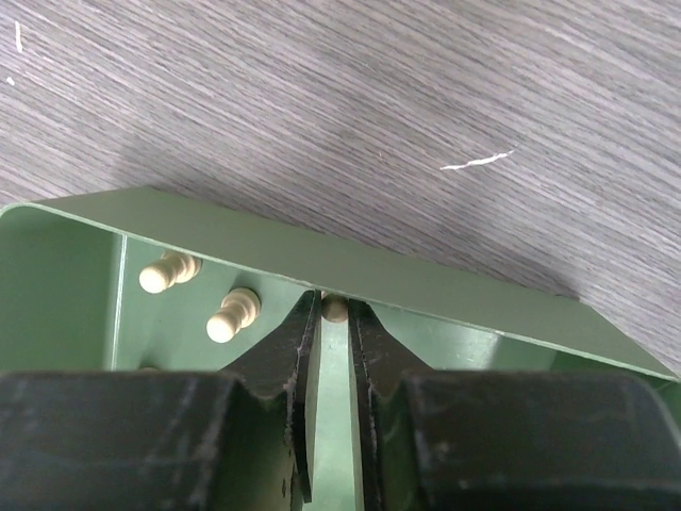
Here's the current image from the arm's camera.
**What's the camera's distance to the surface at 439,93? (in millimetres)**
148 mm from the camera.

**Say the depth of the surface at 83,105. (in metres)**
0.166 m from the camera.

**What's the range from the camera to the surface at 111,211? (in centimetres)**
That's 12.6 cm.

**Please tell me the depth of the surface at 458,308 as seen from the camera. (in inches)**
The surface at 458,308 sits about 4.6 in away.

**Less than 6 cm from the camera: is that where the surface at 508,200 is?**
no

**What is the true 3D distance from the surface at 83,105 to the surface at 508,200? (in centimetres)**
They're about 17.1 cm apart.

